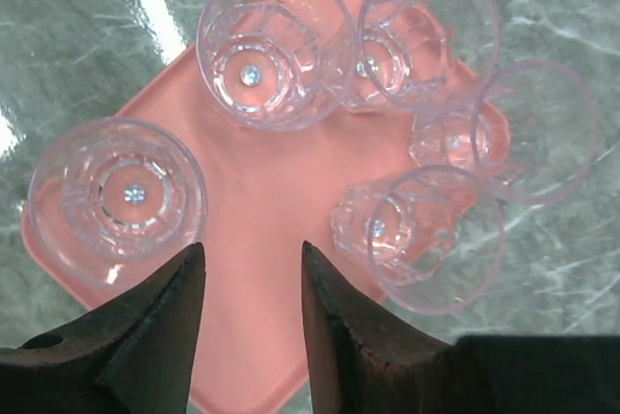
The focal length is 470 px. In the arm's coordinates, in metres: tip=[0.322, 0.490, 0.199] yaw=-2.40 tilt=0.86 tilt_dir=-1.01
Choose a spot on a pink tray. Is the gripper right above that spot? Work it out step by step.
Pink tray: at (275, 185)
Spot straight below the gripper: (210, 214)
Offset right in the image ~ 0.045 m
Offset up in the image ~ 0.020 m
Image right, in the arm's axes = (cos(yaw), sin(yaw)) = (cos(-2.40), sin(-2.40)) = (-0.737, -0.675)
Image up, in the arm's axes = (-sin(yaw), cos(yaw)) = (0.675, -0.737)
Move = offset right * image right + offset up * image up = 0.045 * (-0.737, -0.675) + 0.020 * (0.675, -0.737) = (-0.020, -0.045) m
New position = tip + move = (0.322, 0.490) + (-0.020, -0.045) = (0.302, 0.445) m
Length of the move = sqrt((-0.020)**2 + (-0.045)**2) = 0.049 m
Lined up (within 0.02 m)? 0.049 >= 0.02, so no
